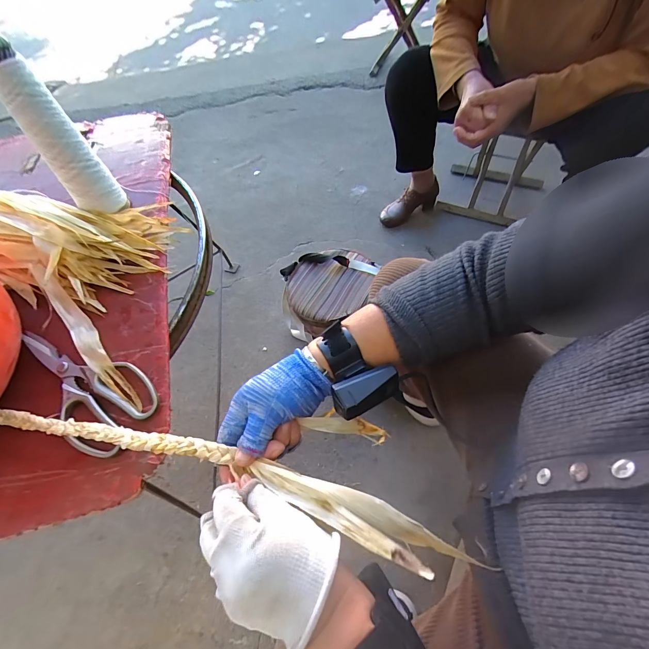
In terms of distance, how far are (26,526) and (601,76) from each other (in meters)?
1.018

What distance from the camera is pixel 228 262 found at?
110.3 cm

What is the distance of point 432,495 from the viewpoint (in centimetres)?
70.7

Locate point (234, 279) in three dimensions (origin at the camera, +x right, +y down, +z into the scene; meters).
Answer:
(-0.296, -0.147, 1.093)

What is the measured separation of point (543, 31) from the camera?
0.600 m

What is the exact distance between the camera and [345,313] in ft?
2.560

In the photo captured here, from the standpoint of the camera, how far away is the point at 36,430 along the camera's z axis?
0.358 m

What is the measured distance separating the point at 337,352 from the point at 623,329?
21.8 centimetres

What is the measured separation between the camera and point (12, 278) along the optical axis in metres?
0.457

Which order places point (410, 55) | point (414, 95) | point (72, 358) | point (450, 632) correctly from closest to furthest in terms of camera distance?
point (450, 632)
point (72, 358)
point (410, 55)
point (414, 95)

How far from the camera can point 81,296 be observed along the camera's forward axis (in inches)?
17.30

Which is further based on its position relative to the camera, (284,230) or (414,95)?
(284,230)

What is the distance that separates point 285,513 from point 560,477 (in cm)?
20.0

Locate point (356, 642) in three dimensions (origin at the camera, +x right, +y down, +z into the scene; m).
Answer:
(0.021, 0.207, 0.216)

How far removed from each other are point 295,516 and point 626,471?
0.727ft

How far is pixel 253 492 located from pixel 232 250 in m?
0.978

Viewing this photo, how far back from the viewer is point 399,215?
112.5cm

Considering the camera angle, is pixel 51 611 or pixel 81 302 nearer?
pixel 81 302

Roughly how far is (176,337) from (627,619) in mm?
493

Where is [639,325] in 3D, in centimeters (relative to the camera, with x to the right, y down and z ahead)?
(18.5, 0.0, 19.4)

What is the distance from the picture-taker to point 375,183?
129.3 centimetres

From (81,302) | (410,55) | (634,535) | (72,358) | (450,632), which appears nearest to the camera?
(634,535)

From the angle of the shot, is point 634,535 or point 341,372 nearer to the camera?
point 634,535
